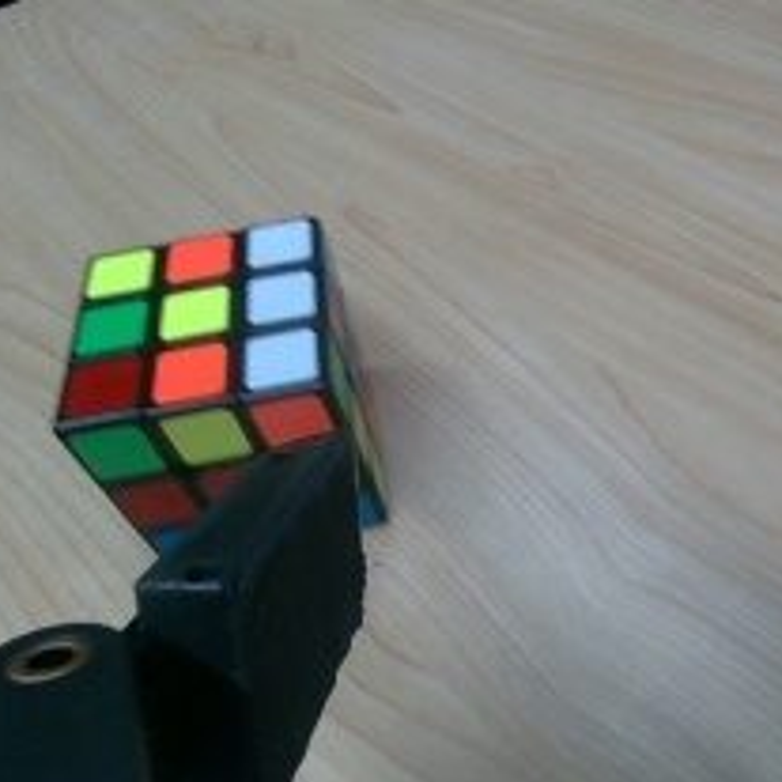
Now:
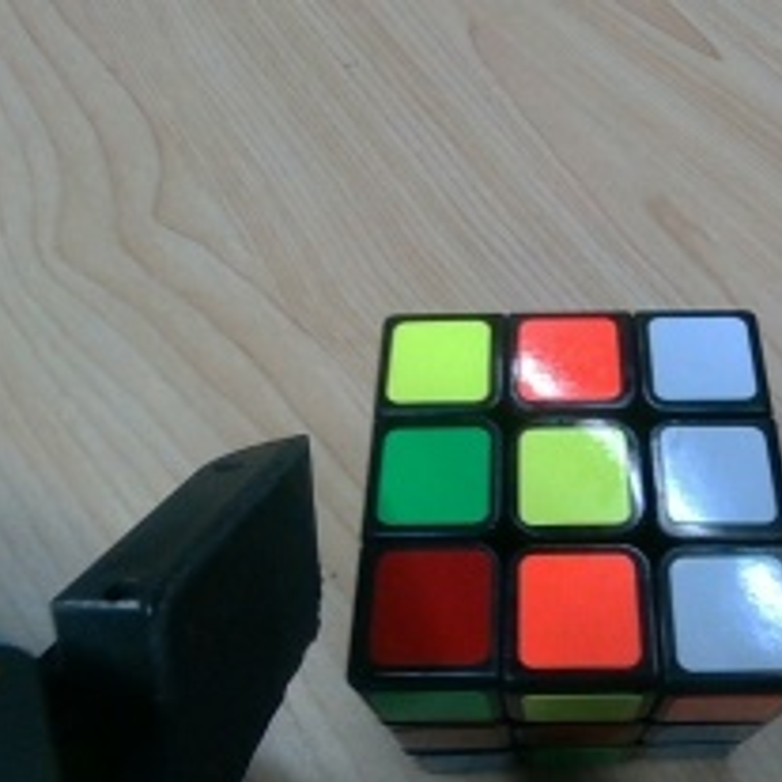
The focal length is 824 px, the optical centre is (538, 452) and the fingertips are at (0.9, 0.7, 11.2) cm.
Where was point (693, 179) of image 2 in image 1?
[376, 190]
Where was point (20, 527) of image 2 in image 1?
out of view
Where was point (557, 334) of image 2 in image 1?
[193, 247]
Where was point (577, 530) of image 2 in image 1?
[194, 337]
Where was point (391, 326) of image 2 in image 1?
[91, 262]
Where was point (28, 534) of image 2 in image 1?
out of view
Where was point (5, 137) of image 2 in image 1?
out of view
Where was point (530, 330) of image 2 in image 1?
[177, 249]
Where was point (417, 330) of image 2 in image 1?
[109, 261]
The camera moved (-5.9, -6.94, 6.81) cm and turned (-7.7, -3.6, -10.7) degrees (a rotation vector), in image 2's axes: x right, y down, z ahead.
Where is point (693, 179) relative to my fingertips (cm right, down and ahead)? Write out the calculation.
Same point in image 1: (376, 190)
Lens distortion: small
Corrected for the turn = (376, 190) rotated by (7.7, 3.6, 10.7) degrees = (486, 43)
Parallax in x = 486 - 693 = -207 px
Pixels from centre = 486 - 538 = -52 px
Depth = (focal length * move right - pixels from centre * move ahead) / parallax = (824 * (-5.9) - (-52) * 6.81) / (-207) = (-4861.6 - (-354.12)) / (-207) = -4507.48 / (-207) = 21.8 cm
Right of the camera = (x - centre x) * depth / focal length = (693 - 538) * 21.8 / 824 = 4.1 cm
Down from the camera = (y - centre y) * depth / focal length = (179 - 452) * 21.8 / 824 = -7.2 cm
From the fingertips = (right, down, depth) - fingertips = (4.1, -7.2, 21.8) - (0.9, 0.7, 11.2) = (3.2, -7.9, 10.6) cm
Would the fingertips close on that exact spot? no
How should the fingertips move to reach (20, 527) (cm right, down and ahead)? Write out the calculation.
Same point in image 1: out of view, so can't triangulate
Depth ~ 16.7 cm
Right of the camera = (x - centre x) * depth / focal length = (20 - 538) * 16.7 / 824 = -10.5 cm
Down from the camera = (y - centre y) * depth / focal length = (527 - 452) * 16.7 / 824 = 1.5 cm
From the fingertips = (right, down, depth) - fingertips = (-10.5, 1.5, 16.7) - (0.9, 0.7, 11.2) = (-11.4, 0.8, 5.5) cm
Would the fingertips close on that exact spot? no
